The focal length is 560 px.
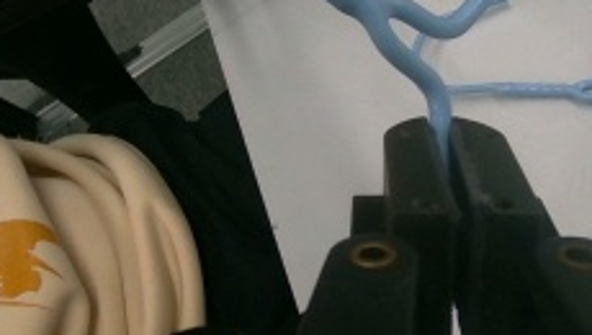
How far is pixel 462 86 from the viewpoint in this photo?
26.1cm

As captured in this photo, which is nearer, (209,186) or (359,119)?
(359,119)

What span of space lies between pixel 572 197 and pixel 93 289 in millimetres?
263

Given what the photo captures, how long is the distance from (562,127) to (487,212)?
0.610 feet

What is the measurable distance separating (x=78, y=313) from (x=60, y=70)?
0.262 m

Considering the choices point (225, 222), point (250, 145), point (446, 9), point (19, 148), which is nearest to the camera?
point (446, 9)

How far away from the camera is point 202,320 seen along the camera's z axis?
346 millimetres

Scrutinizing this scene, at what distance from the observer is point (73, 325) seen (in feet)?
1.065

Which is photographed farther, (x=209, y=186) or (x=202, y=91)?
(x=202, y=91)

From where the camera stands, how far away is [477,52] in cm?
27.0

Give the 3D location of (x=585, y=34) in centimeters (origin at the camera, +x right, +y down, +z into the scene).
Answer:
(13.7, -6.3, 24.4)

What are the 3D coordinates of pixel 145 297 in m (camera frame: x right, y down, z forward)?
(-0.083, 0.073, 0.340)

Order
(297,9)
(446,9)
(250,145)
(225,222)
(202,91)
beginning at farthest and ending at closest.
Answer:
(202,91) → (225,222) → (297,9) → (250,145) → (446,9)

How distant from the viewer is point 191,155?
428 millimetres

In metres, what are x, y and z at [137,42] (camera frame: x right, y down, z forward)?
(-0.391, -0.317, 1.477)

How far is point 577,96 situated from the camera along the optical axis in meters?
0.233

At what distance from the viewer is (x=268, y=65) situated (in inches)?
13.25

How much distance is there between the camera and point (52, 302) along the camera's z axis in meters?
0.319

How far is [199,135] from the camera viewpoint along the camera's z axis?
0.446m

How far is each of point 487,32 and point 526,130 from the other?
0.196 feet

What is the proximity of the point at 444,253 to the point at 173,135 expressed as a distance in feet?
1.279

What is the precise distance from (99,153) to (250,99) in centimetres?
13.8

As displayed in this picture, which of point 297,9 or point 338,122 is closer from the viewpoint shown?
point 338,122
